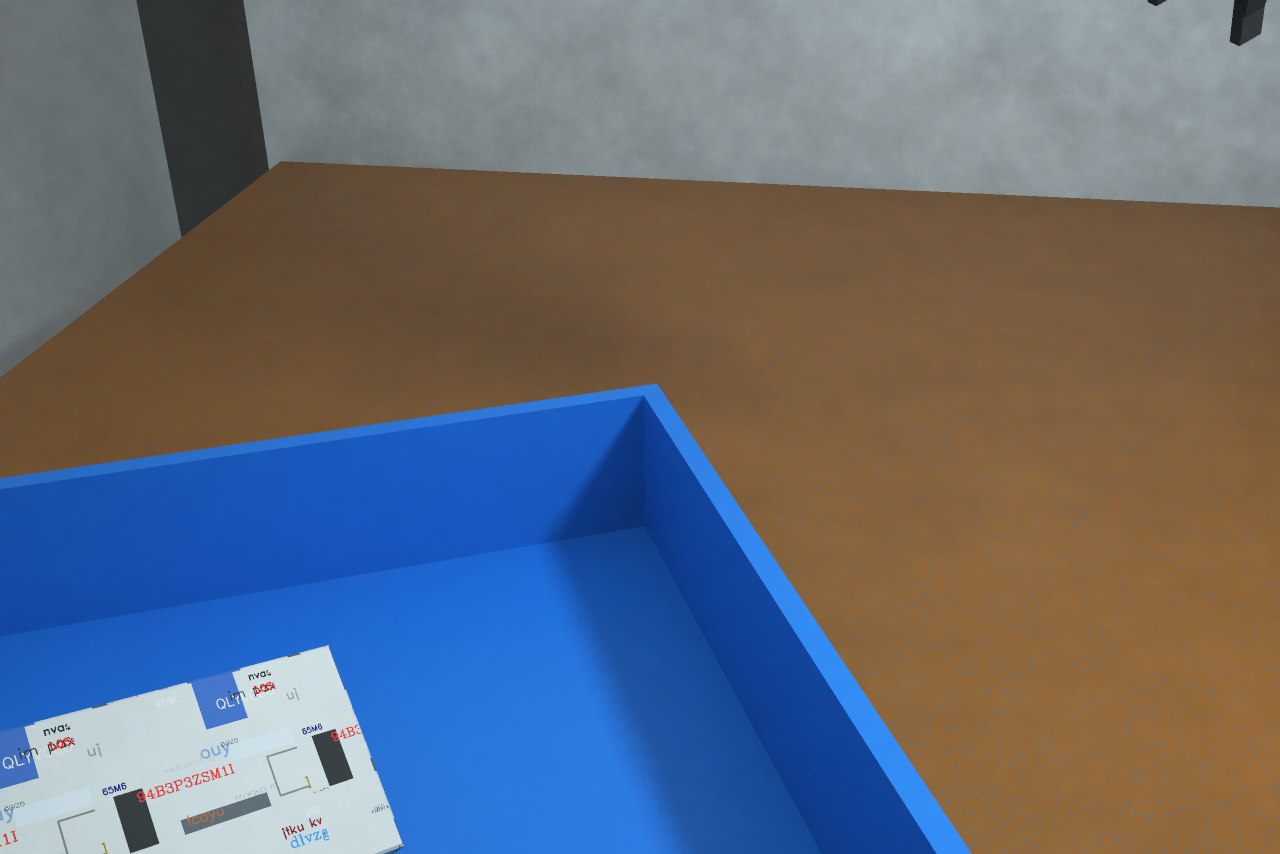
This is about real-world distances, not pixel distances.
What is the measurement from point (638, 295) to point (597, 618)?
35.9cm

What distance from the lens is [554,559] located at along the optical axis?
613mm

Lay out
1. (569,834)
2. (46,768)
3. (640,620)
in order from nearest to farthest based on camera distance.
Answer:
(46,768) < (569,834) < (640,620)

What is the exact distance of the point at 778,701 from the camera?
478 mm

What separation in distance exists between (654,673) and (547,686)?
0.146 feet

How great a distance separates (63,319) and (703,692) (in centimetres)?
74.0

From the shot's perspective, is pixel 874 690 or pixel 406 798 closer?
pixel 406 798

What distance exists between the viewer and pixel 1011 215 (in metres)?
1.016

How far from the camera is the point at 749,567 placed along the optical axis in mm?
487

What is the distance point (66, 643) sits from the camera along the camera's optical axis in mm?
561

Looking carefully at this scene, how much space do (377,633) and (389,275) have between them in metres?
0.411

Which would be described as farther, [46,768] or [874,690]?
[874,690]

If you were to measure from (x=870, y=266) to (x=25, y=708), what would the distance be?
619 millimetres

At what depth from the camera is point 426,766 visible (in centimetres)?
49.5

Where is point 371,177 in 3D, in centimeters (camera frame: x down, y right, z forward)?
(-21.2, -22.8, 110.9)

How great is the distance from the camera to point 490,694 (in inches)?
20.88

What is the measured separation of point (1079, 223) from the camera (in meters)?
1.000

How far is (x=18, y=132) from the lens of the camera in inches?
38.46

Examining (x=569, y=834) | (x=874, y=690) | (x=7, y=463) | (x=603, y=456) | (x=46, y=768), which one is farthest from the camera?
(x=7, y=463)

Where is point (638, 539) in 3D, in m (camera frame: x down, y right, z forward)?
(0.054, -0.001, 0.627)

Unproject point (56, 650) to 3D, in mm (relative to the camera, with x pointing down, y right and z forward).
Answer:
(95, -249, 557)

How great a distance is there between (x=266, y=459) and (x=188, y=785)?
0.742 feet

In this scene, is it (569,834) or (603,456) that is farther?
(603,456)
